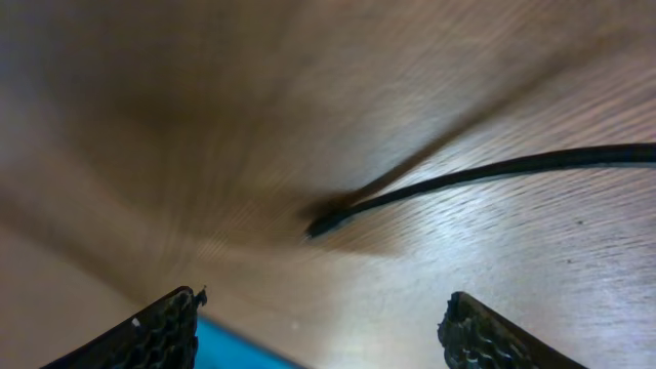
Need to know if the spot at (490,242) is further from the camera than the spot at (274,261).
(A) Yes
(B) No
(B)
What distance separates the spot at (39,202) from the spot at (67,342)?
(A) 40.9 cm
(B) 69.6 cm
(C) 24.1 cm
(A)
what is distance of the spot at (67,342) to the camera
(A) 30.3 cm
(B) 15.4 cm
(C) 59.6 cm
(C)
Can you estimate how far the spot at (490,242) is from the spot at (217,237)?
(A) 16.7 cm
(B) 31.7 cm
(A)
